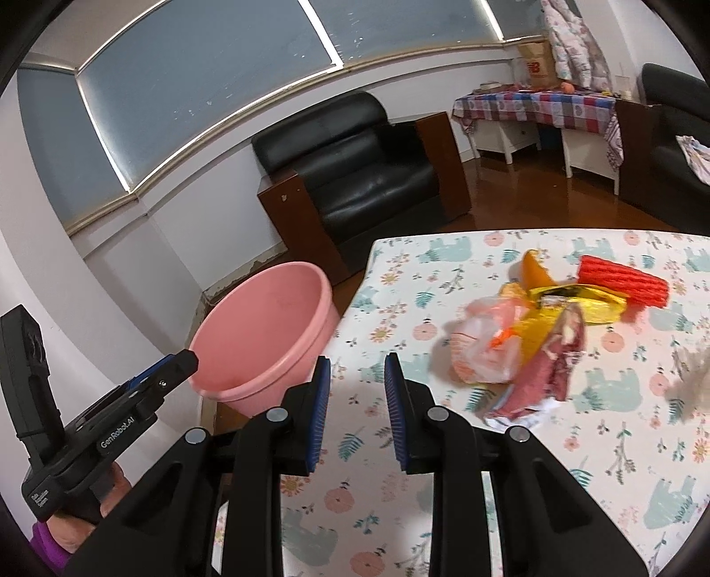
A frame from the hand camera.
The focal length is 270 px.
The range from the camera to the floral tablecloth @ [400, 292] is 30 centimeters.
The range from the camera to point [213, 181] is 146 centimeters.
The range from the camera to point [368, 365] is 25 centimeters.
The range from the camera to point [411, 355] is 24 centimeters.
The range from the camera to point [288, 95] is 129 centimeters.
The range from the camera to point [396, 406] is 9 centimeters.
